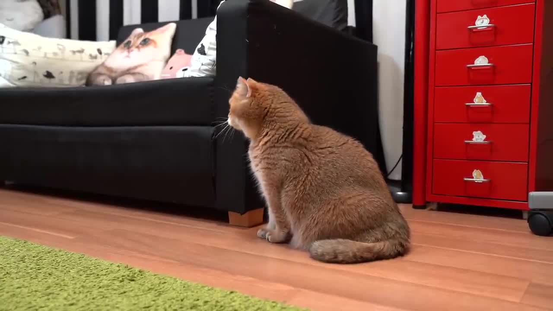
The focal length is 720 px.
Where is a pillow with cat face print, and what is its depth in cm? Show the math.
Pixel: (136, 58)
Edge pixels: (87, 84), (176, 28)
Apparent size = sqrt((176 - 87)**2 + (84 - 28)**2) = 105 px
Physical size ~ 32.5 cm
Depth = focal length * physical size / apparent size = 720 * 32.5 / 105 = 222.9 cm
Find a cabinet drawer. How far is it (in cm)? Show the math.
Pixel: (490, 29)
Edge pixels: (436, 33), (533, 22)
Apparent size = sqrt((533 - 436)**2 + (33 - 22)**2) = 98 px
Physical size ~ 23.5 cm
Depth = focal length * physical size / apparent size = 720 * 23.5 / 98 = 172.7 cm
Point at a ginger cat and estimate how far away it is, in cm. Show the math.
Pixel: (315, 182)
Edge pixels: (235, 89), (385, 258)
Apparent size = sqrt((385 - 235)**2 + (258 - 89)**2) = 226 px
Physical size ~ 43.2 cm
Depth = focal length * physical size / apparent size = 720 * 43.2 / 226 = 137.6 cm
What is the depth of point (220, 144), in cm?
155.0
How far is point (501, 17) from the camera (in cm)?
170.5
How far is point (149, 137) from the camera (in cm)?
165.8
